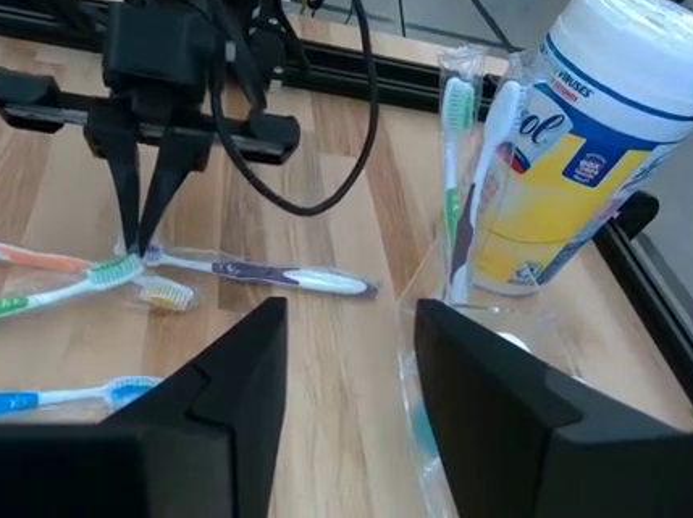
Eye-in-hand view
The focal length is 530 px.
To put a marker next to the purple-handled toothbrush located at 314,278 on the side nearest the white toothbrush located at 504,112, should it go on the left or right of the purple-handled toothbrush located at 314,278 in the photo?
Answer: right
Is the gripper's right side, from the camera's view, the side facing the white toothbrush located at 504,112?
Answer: yes
